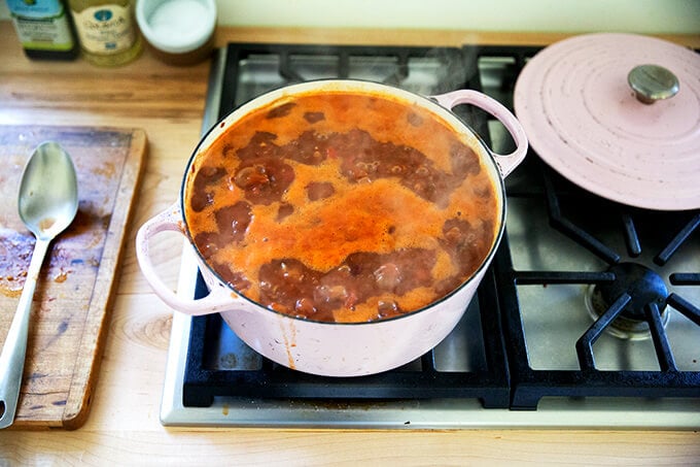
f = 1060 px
**Does the lid knob stretch wider than 0.03 m? True or false?**
true

**please estimate depth for the pot rim
(in m)**
0.994 m

**distance camera the lid knob
(in m)**
1.045 m

